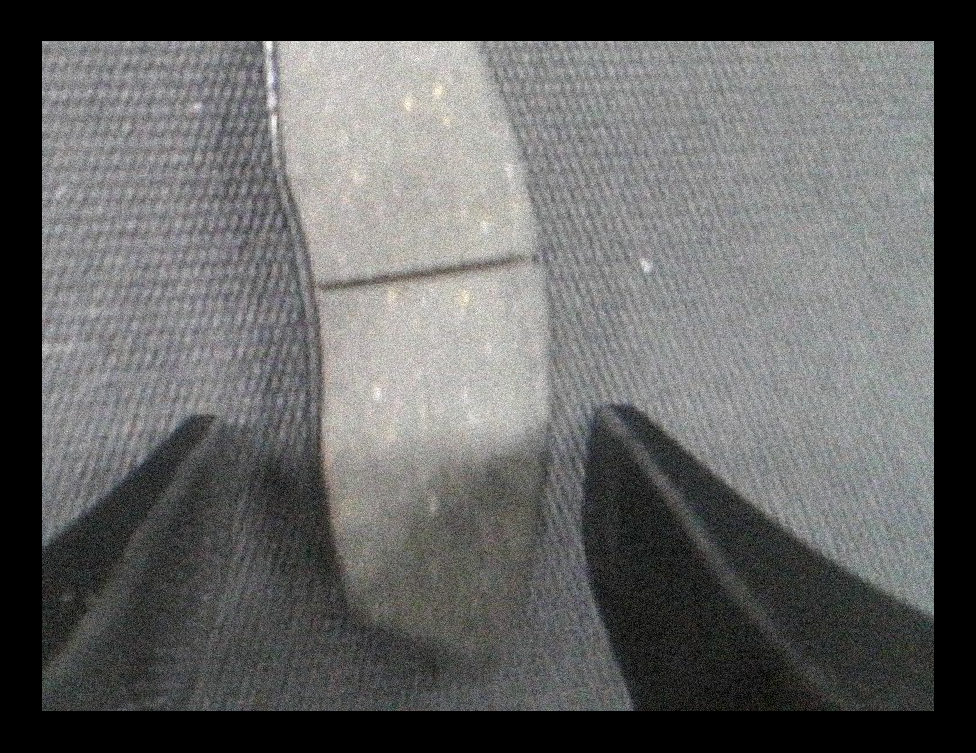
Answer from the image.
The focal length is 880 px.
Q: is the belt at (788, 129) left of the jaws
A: no
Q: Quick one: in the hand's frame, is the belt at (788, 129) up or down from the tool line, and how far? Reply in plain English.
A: 3.3 cm up in the wrist view.
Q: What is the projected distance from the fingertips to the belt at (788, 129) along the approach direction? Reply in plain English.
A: The belt at (788, 129) is 5.9 cm ahead.
